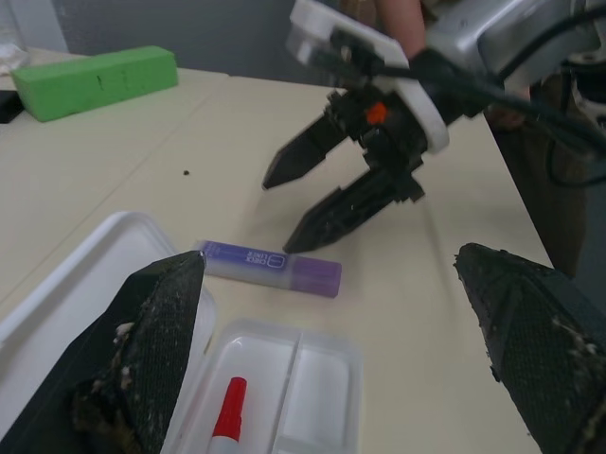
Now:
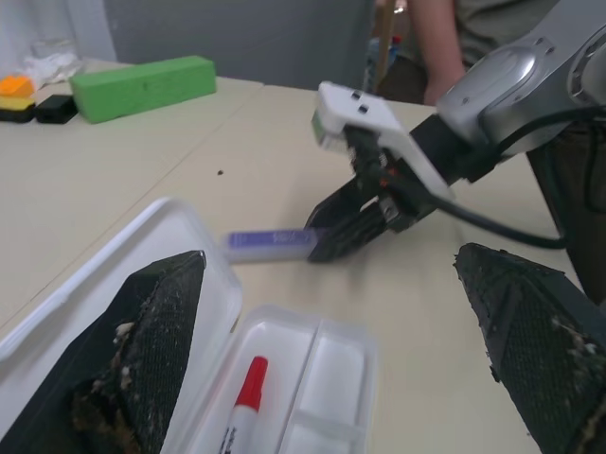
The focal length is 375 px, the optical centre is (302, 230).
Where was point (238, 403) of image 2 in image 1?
[215, 434]
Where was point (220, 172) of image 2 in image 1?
[186, 172]
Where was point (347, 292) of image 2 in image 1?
[328, 298]
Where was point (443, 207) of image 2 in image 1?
moved
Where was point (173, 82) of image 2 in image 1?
[130, 75]
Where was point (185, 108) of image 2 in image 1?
[144, 103]
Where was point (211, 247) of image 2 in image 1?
hidden
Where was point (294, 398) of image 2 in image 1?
[277, 420]
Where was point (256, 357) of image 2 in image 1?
[233, 379]
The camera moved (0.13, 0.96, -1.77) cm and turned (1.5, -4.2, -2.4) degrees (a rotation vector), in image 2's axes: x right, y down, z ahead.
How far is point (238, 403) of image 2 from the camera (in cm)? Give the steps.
Same point in image 1: (215, 434)
Lens distortion: small
With the camera's turn undone = (215, 434) rotated by (-1.5, 4.2, 2.4) degrees = (234, 440)
Shift in y = 440 − 403 = 37 px
Pixels from centre = 440 − 230 = 210 px
Depth = (focal length × move down − pixels from centre × move ahead) / shift = (375 × 0.96 − 210 × (-1.77)) / 37 = (360 − (-371.7)) / 37 = 731.7 / 37 = 19.8 cm
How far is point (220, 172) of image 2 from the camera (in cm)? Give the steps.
Same point in image 1: (186, 172)
Lens distortion: small
With the camera's turn undone = (186, 172) rotated by (-1.5, 4.2, 2.4) degrees = (218, 179)
Shift in y = 179 − 172 = 7 px, too small to triangulate
Depth by eye ≈ 41.1 cm
